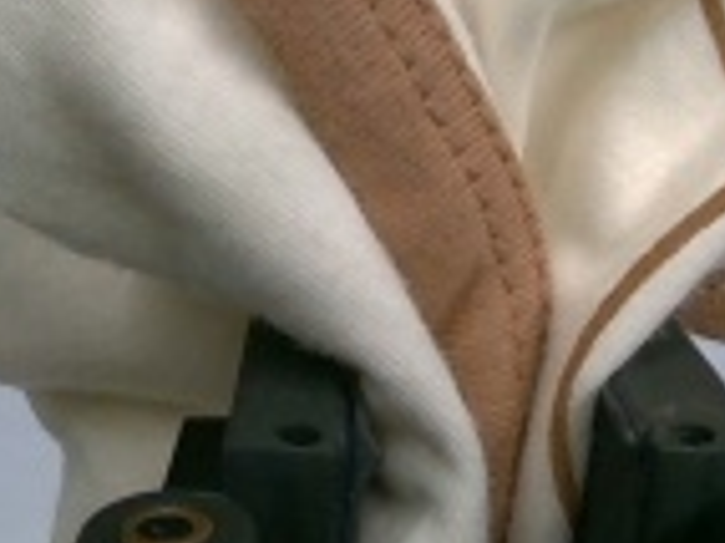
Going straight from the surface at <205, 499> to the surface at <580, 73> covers 47 mm.
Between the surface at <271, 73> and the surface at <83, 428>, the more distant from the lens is the surface at <83, 428>.
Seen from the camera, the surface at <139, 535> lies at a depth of 74 mm.
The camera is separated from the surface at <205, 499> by 76 mm.
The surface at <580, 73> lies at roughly 93 mm from the camera.
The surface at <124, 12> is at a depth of 78 mm.
